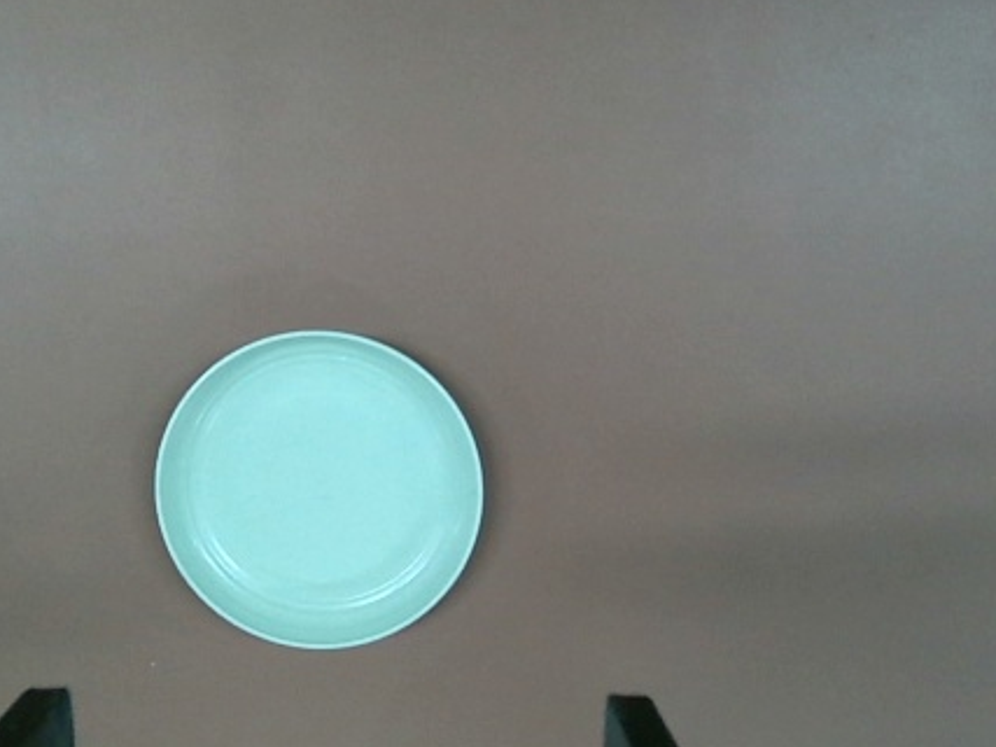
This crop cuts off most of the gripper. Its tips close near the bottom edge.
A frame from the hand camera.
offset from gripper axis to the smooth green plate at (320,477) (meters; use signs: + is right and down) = [-0.04, 0.04]
